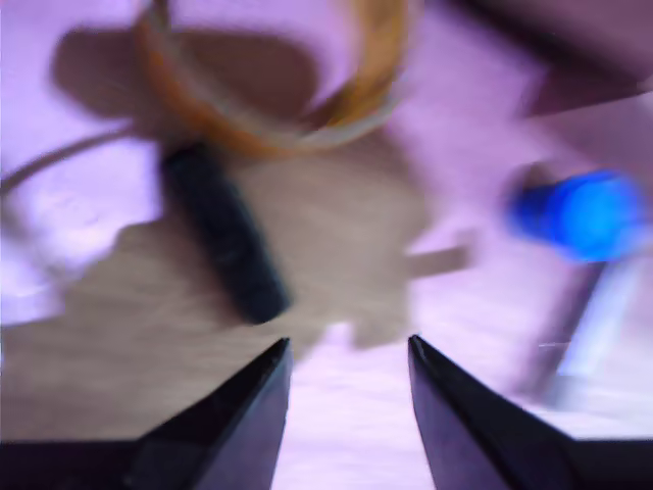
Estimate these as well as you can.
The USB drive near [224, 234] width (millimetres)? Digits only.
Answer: 22
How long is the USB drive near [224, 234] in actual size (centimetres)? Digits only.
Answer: 7.0
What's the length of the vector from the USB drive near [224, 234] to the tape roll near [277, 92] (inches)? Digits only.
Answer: 2.4
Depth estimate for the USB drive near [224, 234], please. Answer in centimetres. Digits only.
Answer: 16.7
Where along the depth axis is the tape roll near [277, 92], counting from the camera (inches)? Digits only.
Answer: 7.1
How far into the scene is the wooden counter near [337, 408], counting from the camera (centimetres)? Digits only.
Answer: 20.3
